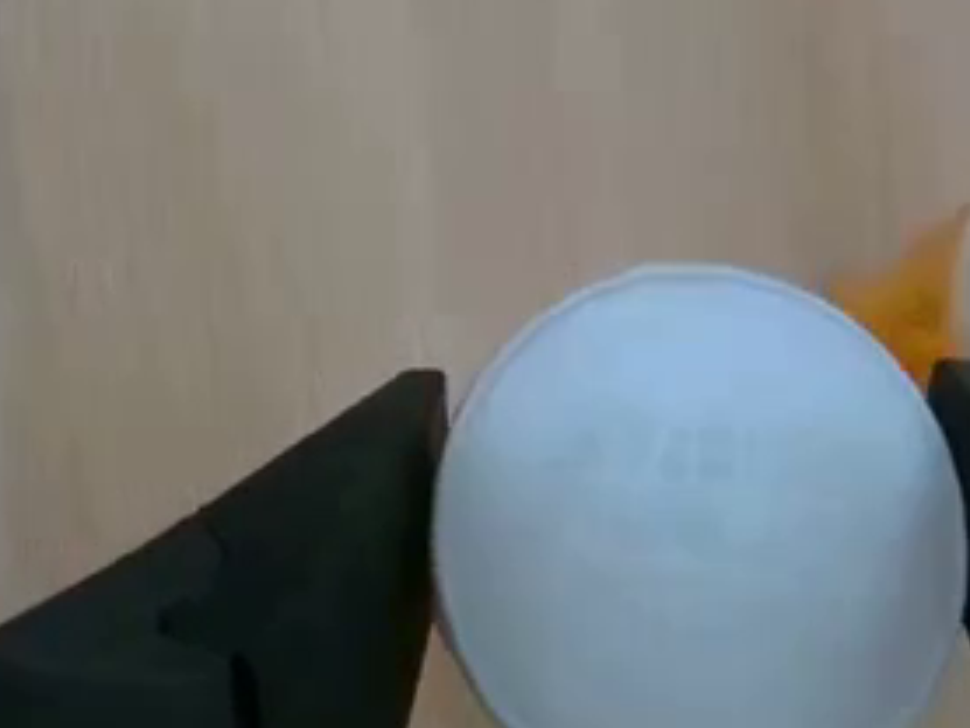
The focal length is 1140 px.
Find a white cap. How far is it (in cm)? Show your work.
Location: (698, 544)
Opposite edges: (435, 544), (964, 544)
Apparent span = 964 − 435 = 529 px
Physical span ≈ 4.2 cm
Depth = focal length × physical span ÷ apparent span = 1140 × 4.2 ÷ 529 = 9.1 cm
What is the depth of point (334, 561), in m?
0.074
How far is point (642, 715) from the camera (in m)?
0.084
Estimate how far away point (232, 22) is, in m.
0.171
